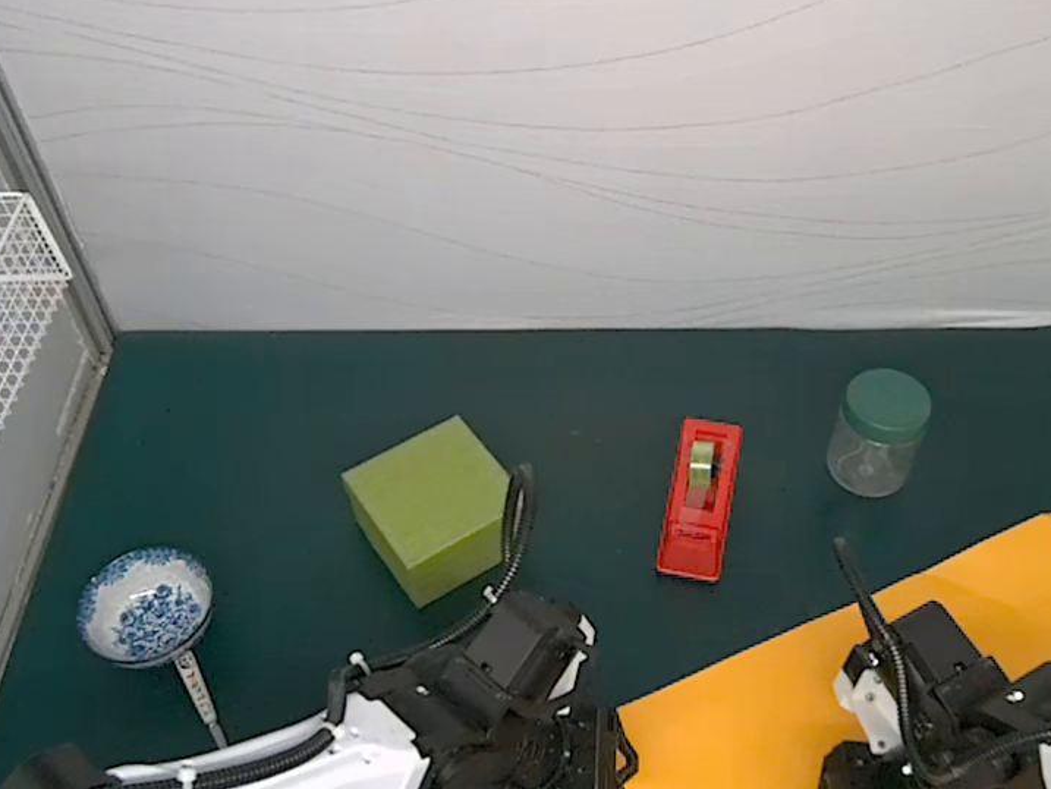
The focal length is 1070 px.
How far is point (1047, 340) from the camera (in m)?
1.27
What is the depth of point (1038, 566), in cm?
104.4
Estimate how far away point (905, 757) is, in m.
0.75
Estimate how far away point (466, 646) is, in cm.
69.3
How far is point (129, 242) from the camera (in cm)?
118.6
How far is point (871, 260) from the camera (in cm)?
121.7
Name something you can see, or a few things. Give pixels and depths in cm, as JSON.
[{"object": "glass jar green lid", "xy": [878, 421], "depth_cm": 103.5}, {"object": "blue white ceramic spoon", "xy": [141, 607], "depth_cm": 99.8}, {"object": "red tape dispenser", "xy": [697, 540], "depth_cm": 98.8}]
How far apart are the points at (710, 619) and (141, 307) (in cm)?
74.5
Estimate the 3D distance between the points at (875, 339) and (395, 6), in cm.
65.4
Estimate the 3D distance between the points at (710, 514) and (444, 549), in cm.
25.3
